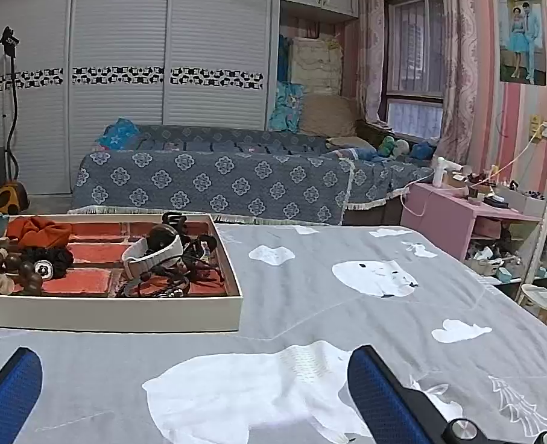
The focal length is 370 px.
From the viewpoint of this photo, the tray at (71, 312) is 0.9 feet away.
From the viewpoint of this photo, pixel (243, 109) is 11.8 feet away.
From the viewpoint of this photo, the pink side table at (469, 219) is 5.2 feet away.
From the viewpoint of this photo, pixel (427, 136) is 10.1 feet away.
